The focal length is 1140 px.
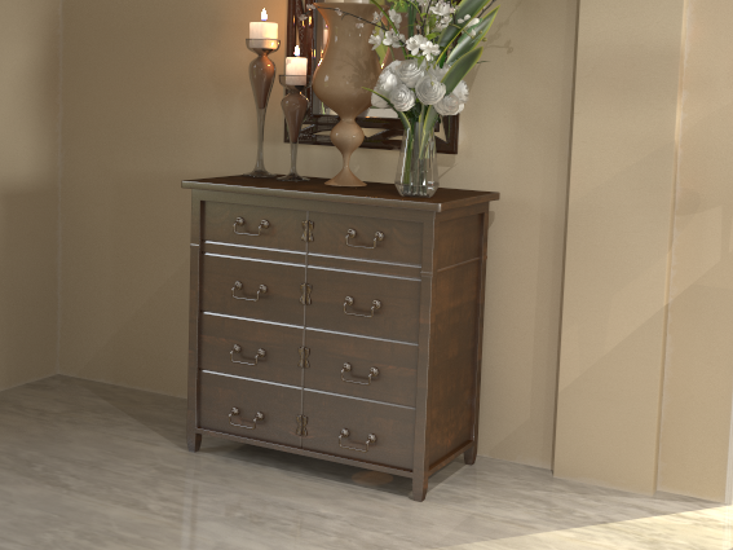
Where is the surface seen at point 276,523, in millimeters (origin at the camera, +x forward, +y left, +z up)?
(2932, 228, -624)

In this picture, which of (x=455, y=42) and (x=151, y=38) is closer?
(x=455, y=42)

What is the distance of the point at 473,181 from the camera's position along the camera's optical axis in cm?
340

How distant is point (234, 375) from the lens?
3355 mm

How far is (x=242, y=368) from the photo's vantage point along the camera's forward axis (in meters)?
3.34

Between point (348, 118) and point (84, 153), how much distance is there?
1.22m

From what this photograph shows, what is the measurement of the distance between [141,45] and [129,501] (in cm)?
163

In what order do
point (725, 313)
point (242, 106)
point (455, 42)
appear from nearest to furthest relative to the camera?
point (725, 313)
point (455, 42)
point (242, 106)

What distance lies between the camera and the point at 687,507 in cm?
314

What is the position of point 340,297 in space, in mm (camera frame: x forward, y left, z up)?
(3151, 71, -59)

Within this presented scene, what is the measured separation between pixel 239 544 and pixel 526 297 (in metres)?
1.12

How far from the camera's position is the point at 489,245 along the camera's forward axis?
11.2 feet

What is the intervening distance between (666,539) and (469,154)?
3.97 feet

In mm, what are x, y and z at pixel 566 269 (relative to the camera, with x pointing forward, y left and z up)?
(3236, -567, 15)

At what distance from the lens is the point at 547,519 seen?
9.91 feet

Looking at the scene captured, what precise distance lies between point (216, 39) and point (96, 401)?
1.29 metres

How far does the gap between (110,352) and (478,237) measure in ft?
5.08

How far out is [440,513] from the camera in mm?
3038

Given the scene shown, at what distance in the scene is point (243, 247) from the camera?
10.8ft

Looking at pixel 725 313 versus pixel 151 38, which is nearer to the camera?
pixel 725 313

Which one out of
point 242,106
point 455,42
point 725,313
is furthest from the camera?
point 242,106

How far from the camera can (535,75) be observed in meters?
3.26
